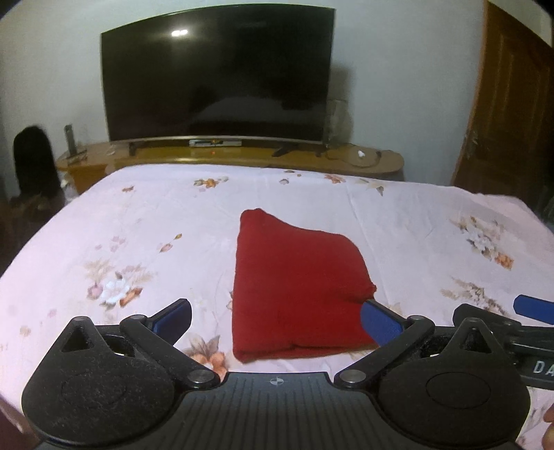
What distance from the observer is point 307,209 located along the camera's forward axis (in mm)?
647

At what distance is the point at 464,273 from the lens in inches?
18.79

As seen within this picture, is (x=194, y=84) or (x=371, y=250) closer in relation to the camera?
(x=371, y=250)

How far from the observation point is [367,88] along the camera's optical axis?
1.21 m

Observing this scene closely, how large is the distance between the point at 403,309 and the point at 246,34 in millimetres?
1184

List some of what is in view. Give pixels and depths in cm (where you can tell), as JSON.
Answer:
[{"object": "floral bed sheet", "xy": [156, 222], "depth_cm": 55.6}, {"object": "wooden cabinet", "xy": [242, 158], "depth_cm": 114.2}, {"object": "red garment", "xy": [294, 287], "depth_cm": 37.4}, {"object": "wooden door", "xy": [509, 104]}, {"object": "large dark TV", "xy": [218, 76], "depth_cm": 100.8}]

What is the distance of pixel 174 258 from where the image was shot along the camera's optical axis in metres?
0.47

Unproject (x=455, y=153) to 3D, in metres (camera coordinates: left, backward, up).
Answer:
(-1.180, -1.352, 0.562)

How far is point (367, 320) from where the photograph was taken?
0.442ft

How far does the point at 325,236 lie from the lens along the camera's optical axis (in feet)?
1.56

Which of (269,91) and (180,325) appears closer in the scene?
(180,325)

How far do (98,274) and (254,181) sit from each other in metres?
0.50

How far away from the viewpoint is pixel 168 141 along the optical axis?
49.31 inches

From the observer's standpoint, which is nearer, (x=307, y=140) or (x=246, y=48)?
(x=246, y=48)

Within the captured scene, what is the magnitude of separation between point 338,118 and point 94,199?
3.831 ft

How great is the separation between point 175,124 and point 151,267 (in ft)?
3.28

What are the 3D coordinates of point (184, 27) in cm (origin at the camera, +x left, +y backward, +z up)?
(42.8, -84.2, 97.4)

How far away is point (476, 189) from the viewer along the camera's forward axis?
1316 mm
